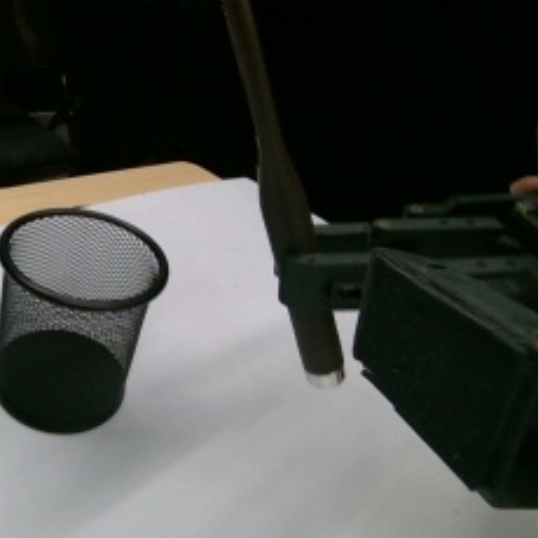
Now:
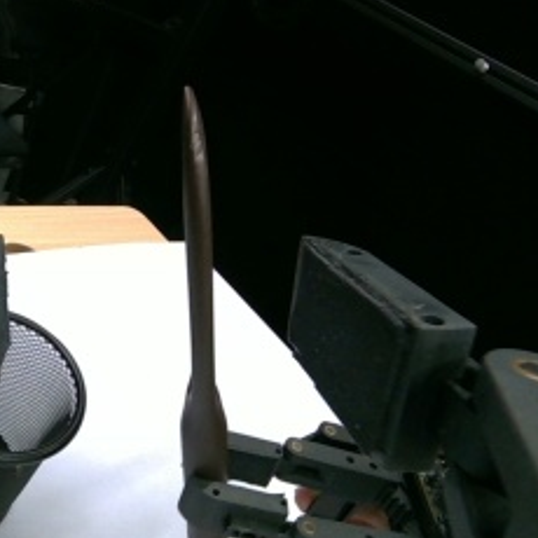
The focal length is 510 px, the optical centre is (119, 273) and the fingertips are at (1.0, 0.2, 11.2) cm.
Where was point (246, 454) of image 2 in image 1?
[335, 237]
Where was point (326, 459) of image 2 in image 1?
[417, 227]
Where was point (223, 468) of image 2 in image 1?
[314, 247]
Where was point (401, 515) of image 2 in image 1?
[511, 253]
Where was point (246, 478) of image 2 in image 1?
[339, 251]
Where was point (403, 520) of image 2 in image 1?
[514, 254]
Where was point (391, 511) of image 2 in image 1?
[499, 252]
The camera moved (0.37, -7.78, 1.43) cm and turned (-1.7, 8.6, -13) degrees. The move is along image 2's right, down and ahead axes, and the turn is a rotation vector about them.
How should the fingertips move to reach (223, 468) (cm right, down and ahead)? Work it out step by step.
Same point in image 1: (314, 247)
Lens distortion: small
With the camera's turn undone = (314, 247) rotated by (1.7, -8.6, 13) degrees = (234, 268)
Shift in y = 268 − 468 = -200 px
Pixels from centre = 268 − 273 = -5 px
Depth = (focal length × move down − pixels from centre × move ahead) / shift = (510 × (-7.78) − (-5) × 1.43) / (-200) = (-3967.8 − (-7.15)) / (-200) = -3960.65 / (-200) = 19.8 cm
Right of the camera = (x − centre x) × depth / focal length = (223 − 119) × 19.8 / 510 = 4.0 cm
Down from the camera = (y − centre y) × depth / focal length = (468 − 273) × 19.8 / 510 = 7.6 cm
Offset = (right, down, depth) − fingertips = (4.0, 7.6, 19.8) − (1.0, 0.2, 11.2) = (3.0, 7.4, 8.6) cm
Between the fingers? no
